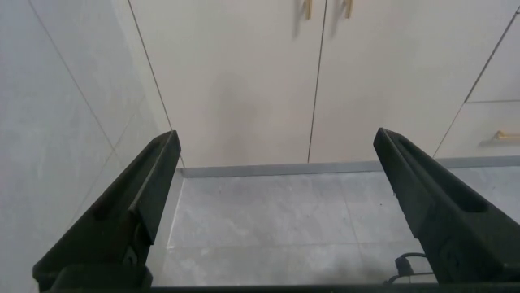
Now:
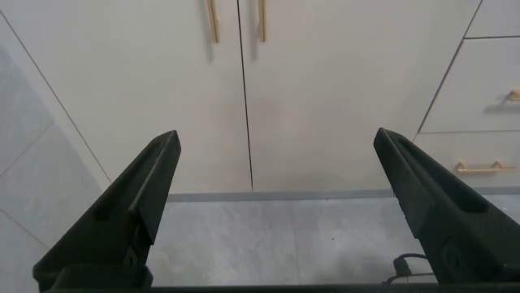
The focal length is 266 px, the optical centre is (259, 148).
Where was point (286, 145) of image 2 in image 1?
[347, 115]
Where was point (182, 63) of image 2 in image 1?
[273, 37]
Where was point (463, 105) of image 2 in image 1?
[507, 76]
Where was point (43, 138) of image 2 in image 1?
[138, 108]
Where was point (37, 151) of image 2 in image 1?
[135, 119]
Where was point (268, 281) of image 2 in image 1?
[327, 240]
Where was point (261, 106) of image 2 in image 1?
[333, 77]
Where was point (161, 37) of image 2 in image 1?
[261, 14]
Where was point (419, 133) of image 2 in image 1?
[466, 102]
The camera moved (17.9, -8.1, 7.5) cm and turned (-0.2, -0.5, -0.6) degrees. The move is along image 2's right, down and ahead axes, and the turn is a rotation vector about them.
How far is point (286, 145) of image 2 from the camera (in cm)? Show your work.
Same point in image 1: (347, 115)
Lens distortion: small
Without the rotation = (347, 115) rotated by (0.2, 0.5, 0.6) degrees = (350, 115)
Disparity in x = 350 - 286 = 64 px
Pixels from centre = 350 - 259 = 91 px
Depth = (focal length * move right - pixels from centre * move ahead) / disparity = (266 * 17.9 - 91 * 7.5) / 64 = (4761.4 - 682.5) / 64 = 4078.9 / 64 = 63.7 cm
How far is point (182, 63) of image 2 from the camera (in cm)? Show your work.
Same point in image 1: (273, 37)
Lens distortion: small
Without the rotation = (273, 37) rotated by (0.2, 0.5, 0.6) degrees = (277, 36)
Disparity in x = 277 - 182 = 95 px
Pixels from centre = 277 - 259 = 18 px
Depth = (focal length * move right - pixels from centre * move ahead) / disparity = (266 * 17.9 - 18 * 7.5) / 95 = (4761.4 - 135) / 95 = 4626.4 / 95 = 48.7 cm
